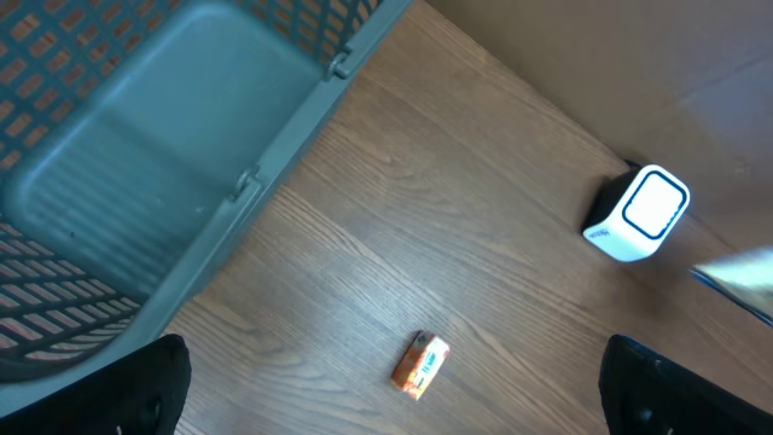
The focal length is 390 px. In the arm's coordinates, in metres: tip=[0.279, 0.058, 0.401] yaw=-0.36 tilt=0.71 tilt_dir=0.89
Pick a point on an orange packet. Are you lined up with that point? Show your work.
Orange packet: at (428, 351)
Going straight down, the gripper lands at: (297, 313)
Gap right in the image ≈ 0.153 m
Gap up in the image ≈ -0.042 m
Image right, in the arm's axes = (cos(yaw), sin(yaw)) = (cos(-0.36), sin(-0.36)) = (0.936, -0.352)
Image up, in the arm's axes = (-sin(yaw), cos(yaw)) = (0.352, 0.936)
Move = gap right × image right + gap up × image up = 0.153 × (0.936, -0.352) + (-0.042) × (0.352, 0.936) = (0.128, -0.093) m
Goal = tip + move = (0.279, 0.058) + (0.128, -0.093) = (0.407, -0.035) m
Length of the move = √(0.128² + (-0.093)²) = 0.158 m
Lined up (within 0.02 m)? 0.158 ≥ 0.02, so no
